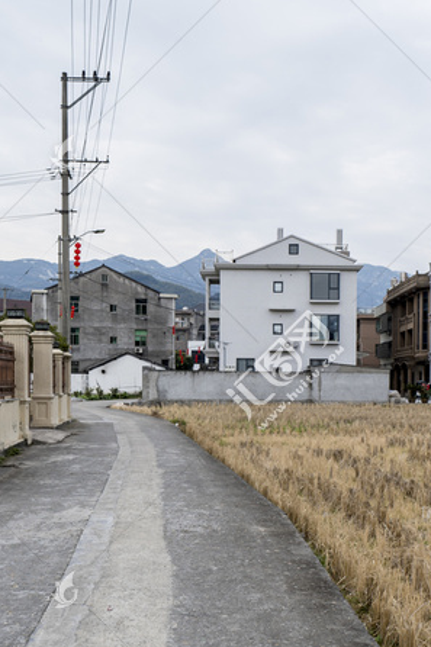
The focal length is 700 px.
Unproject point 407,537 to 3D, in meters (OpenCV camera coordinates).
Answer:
(1.94, 2.18, 6.79)

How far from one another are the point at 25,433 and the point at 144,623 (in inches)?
507

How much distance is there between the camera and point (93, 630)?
4.80m

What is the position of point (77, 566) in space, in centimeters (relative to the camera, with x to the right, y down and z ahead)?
(-125, 224, 641)

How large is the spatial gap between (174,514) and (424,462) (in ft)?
21.3

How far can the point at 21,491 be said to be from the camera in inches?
420

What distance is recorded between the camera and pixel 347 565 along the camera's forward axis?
19.6 feet

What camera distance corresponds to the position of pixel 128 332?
70669 mm

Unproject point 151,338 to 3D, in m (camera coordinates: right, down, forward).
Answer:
(-6.26, 1.70, 71.22)

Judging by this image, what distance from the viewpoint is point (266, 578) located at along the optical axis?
5994mm

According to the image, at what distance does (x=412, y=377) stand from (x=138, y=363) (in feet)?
81.7

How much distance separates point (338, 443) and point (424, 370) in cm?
4172

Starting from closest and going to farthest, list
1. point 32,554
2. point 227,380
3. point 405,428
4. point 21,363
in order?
point 32,554, point 21,363, point 405,428, point 227,380

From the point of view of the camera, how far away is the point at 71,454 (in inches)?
608

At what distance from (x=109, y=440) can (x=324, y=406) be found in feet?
64.1

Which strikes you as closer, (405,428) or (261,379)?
(405,428)

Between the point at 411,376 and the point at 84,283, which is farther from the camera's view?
the point at 84,283

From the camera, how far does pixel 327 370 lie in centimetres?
4346

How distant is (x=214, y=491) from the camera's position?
10582mm

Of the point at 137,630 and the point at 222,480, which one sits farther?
the point at 222,480

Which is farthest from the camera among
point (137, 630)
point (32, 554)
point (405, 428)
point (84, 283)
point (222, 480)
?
point (84, 283)

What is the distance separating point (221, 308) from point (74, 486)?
127ft

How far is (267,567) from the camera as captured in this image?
249 inches
